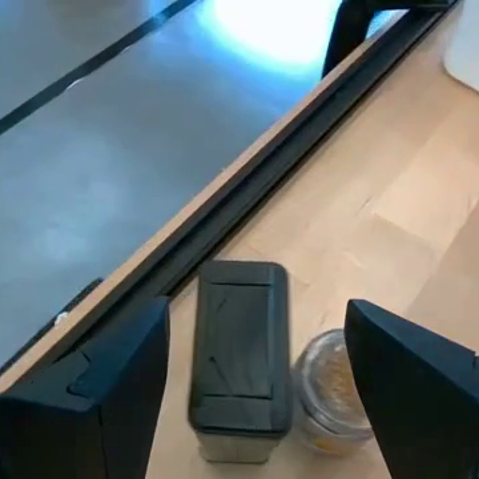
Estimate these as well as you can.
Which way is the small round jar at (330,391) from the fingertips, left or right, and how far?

Right 3.5 cm

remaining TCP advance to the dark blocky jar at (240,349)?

Approx. 1.9 cm

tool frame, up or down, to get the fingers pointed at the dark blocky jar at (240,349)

Down

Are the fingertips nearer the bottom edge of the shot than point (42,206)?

Yes

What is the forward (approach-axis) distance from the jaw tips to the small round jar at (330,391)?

Approx. 3.5 cm

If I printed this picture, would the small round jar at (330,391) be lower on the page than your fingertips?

Yes

